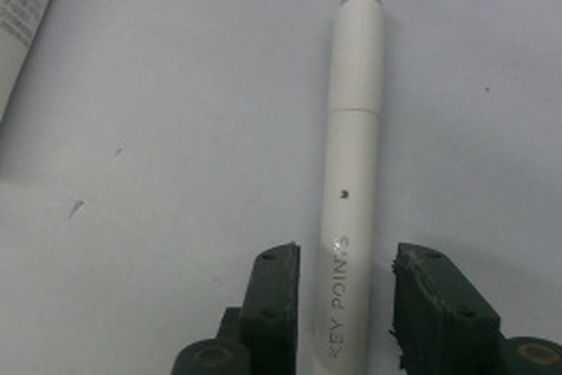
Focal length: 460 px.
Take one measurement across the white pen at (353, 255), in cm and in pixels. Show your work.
Real size ≈ 1.1 cm
Edges: (319, 254), (372, 257)
Size in pixels = sqrt((372 - 319)^2 + (257 - 254)^2) = 53 px
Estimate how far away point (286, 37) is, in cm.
11.9
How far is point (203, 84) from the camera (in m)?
0.120
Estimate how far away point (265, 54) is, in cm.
11.9
